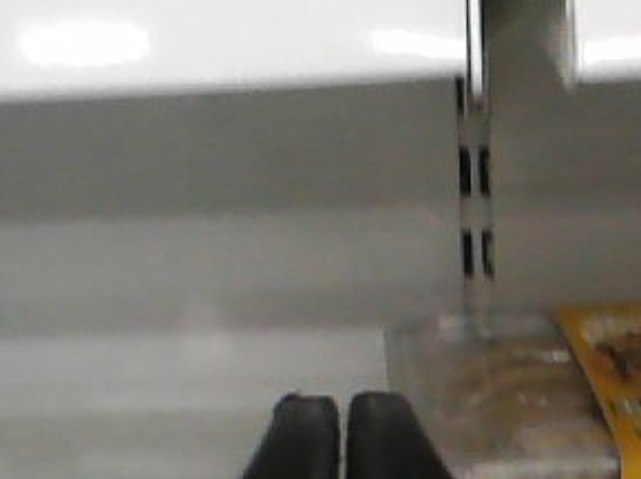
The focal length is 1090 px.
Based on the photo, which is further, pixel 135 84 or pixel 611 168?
pixel 611 168

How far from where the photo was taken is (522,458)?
1.453 feet

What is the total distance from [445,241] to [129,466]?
0.224m

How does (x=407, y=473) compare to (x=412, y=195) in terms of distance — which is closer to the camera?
(x=407, y=473)

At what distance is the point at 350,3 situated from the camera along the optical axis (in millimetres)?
255

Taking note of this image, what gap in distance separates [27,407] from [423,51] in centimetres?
52.3

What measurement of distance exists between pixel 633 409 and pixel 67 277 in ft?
1.200

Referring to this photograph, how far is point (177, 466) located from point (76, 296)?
0.127 meters

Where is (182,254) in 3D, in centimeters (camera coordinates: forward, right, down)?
(66.4, -8.4, 0.9)

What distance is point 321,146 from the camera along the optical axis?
2.073ft

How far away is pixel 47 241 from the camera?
67.2 centimetres

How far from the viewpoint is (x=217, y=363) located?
2.245 feet

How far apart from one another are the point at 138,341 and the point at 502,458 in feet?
1.004

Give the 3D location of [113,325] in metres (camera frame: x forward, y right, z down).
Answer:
(0.684, -0.128, 0.054)

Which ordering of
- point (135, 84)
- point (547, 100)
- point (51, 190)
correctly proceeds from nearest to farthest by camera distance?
point (135, 84) → point (547, 100) → point (51, 190)

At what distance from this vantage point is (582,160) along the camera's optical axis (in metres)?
0.616

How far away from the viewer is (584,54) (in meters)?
0.225

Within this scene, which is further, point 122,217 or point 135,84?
point 122,217

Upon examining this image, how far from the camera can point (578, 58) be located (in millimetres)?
226

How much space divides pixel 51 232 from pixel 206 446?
160 mm

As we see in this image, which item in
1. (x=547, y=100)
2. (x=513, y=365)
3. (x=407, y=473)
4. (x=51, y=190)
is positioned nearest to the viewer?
(x=407, y=473)

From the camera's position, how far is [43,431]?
27.15 inches

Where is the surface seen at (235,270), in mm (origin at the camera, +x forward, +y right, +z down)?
(664, -52, 19)
